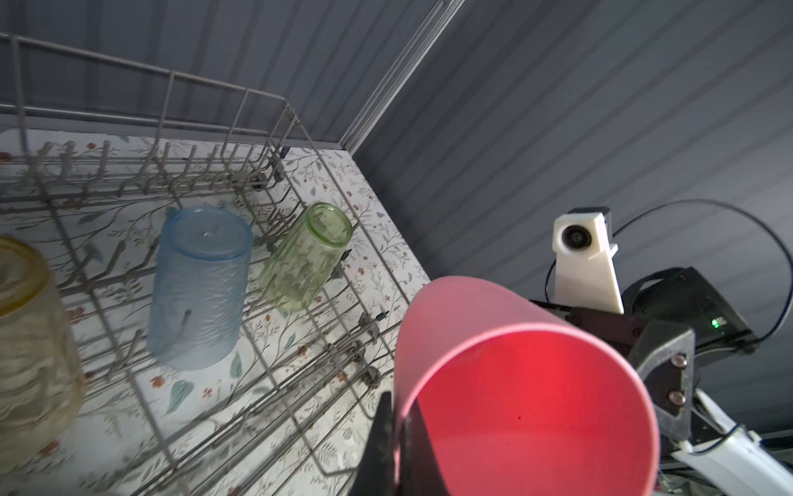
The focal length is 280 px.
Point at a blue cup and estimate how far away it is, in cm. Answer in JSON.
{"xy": [199, 288], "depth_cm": 23.1}
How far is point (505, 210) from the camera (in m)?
0.653
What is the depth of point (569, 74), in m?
0.538
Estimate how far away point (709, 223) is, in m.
0.481
